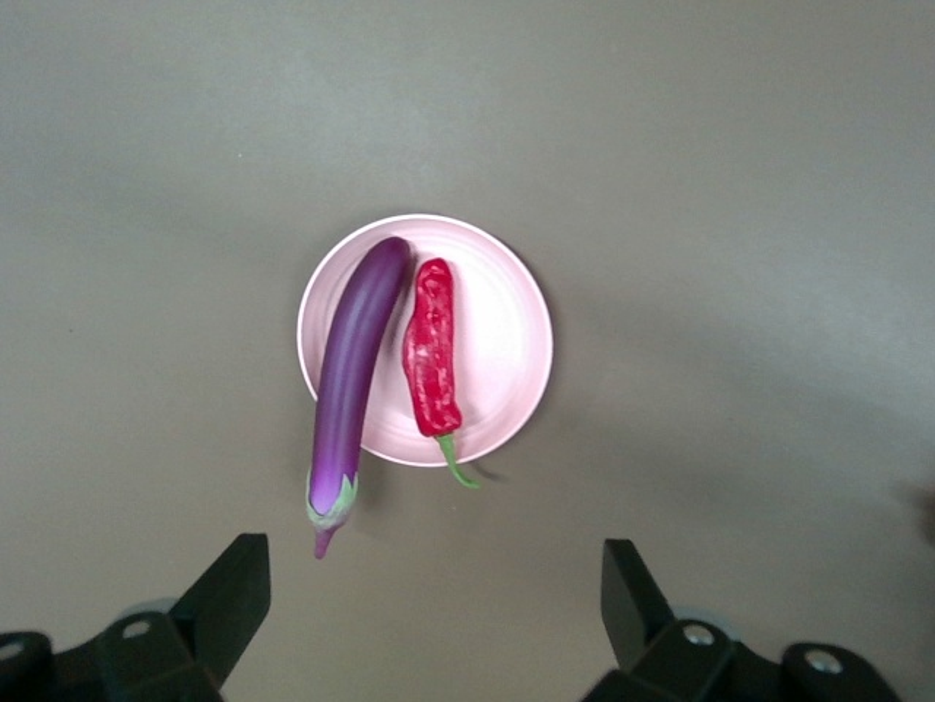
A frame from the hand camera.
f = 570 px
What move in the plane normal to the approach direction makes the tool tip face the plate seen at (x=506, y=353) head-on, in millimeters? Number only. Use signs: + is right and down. [+37, -40]
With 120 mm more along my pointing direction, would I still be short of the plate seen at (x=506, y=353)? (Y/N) Y
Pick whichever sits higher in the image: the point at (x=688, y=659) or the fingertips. the fingertips
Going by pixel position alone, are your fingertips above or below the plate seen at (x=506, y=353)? below
